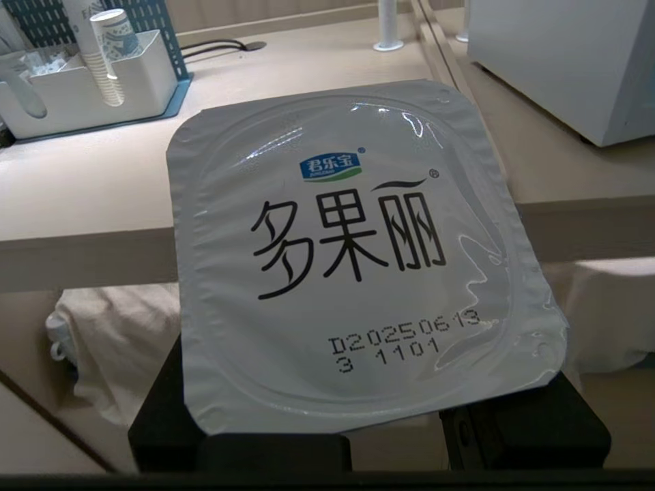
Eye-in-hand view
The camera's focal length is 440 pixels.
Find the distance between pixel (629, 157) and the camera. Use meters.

0.501 meters

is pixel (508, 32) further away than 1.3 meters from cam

nope

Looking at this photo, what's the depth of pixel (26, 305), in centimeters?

84.5 centimeters

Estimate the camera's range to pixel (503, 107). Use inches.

24.1 inches

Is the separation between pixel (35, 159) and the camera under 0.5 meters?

nope

